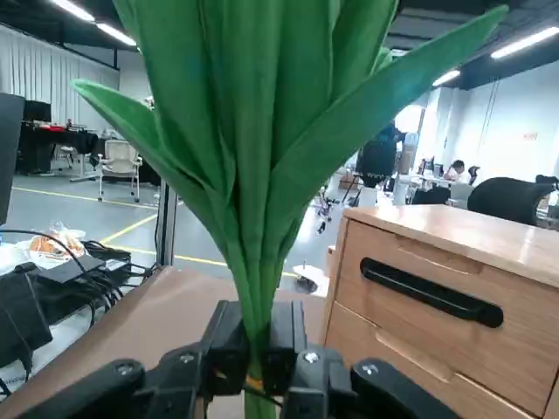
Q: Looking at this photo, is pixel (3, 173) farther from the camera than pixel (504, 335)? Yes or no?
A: Yes.
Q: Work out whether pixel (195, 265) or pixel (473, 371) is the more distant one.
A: Farther: pixel (195, 265)
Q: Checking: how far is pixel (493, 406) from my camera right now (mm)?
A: 403 mm, roughly.
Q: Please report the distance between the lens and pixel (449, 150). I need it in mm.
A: The depth is 6993 mm.
